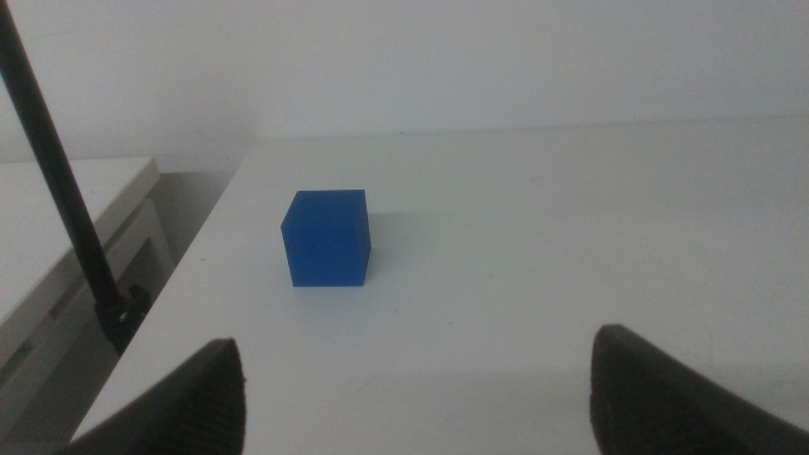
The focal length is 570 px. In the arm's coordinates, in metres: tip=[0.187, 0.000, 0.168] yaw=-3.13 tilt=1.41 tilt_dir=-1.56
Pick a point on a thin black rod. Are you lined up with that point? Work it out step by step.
Thin black rod: at (15, 65)
Where the gripper would land if lowered straight down: below the image
Gap right in the image ≈ -0.252 m
Gap up in the image ≈ 0.285 m
Image right, in the arm's axes = (cos(yaw), sin(yaw)) = (cos(-3.13), sin(-3.13)) = (-1.000, -0.012)
Image up, in the arm's axes = (-sin(yaw), cos(yaw)) = (0.012, -1.000)
Move = gap right × image right + gap up × image up = -0.252 × (-1.000, -0.012) + 0.285 × (0.012, -1.000) = (0.255, -0.282) m
Target = tip + move = (0.187, 0.000) + (0.255, -0.282) = (0.442, -0.282) m
Distance to move = √(0.255² + (-0.282)²) = 0.380 m
Lined up (within 0.02 m)? 0.380 ≥ 0.02, so no
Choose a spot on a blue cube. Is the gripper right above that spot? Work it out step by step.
Blue cube: at (324, 226)
Where the gripper would land if lowered straight down: below the image
Gap right in the image ≈ -0.056 m
Gap up in the image ≈ 0.227 m
Image right, in the arm's axes = (cos(yaw), sin(yaw)) = (cos(-3.13), sin(-3.13)) = (-1.000, -0.012)
Image up, in the arm's axes = (-sin(yaw), cos(yaw)) = (0.012, -1.000)
Move = gap right × image right + gap up × image up = -0.056 × (-1.000, -0.012) + 0.227 × (0.012, -1.000) = (0.059, -0.226) m
Target = tip + move = (0.187, 0.000) + (0.059, -0.226) = (0.246, -0.226) m
Distance to move = √(0.059² + (-0.226)²) = 0.234 m
Lined up (within 0.02 m)? 0.234 ≥ 0.02, so no
